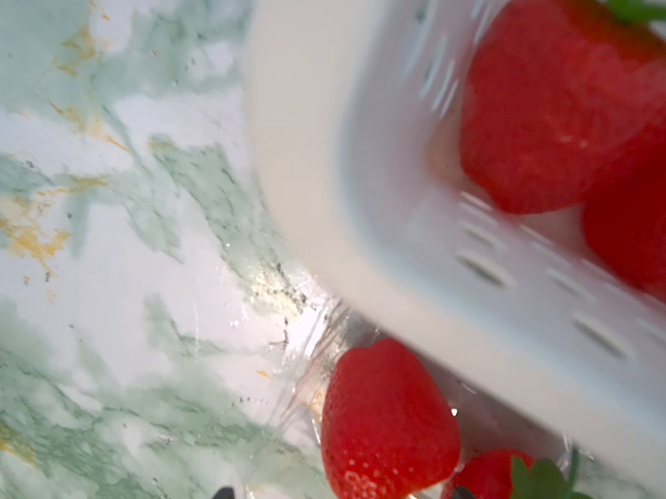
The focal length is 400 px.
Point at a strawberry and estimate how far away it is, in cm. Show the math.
Position in the image: (391, 442)
Opposite edges: (321, 451), (440, 393)
Apparent size = √((440 - 321)² + (451 - 393)²) = 132 px
Physical size ≈ 3.8 cm
Distance from the camera = focal length · physical size / apparent size = 400 · 3.8 / 132 = 11.5 cm
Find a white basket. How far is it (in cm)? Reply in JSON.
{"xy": [379, 5], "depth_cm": 3.5}
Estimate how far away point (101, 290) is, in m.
0.156
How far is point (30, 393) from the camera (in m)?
0.182
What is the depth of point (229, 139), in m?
0.128
